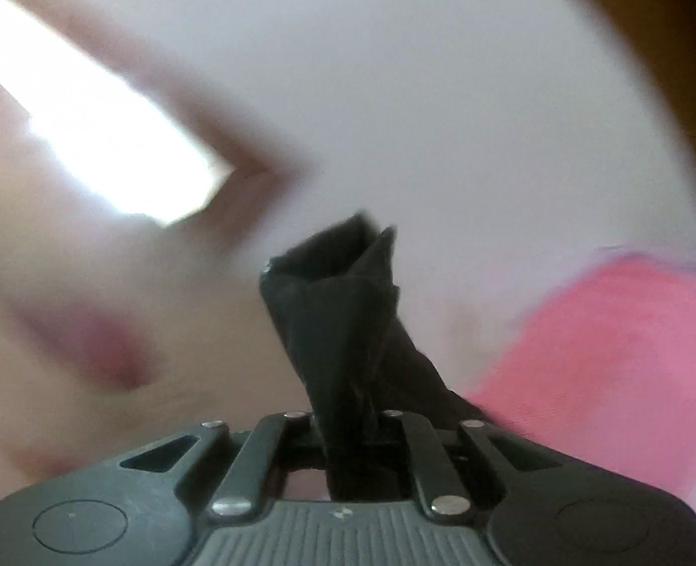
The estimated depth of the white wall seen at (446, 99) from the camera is 14.4 inches.
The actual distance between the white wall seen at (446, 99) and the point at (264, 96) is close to 7.7 inches.
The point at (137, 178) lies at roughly 14.3 inches from the camera.
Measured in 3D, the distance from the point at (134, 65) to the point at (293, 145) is 8.8 inches.
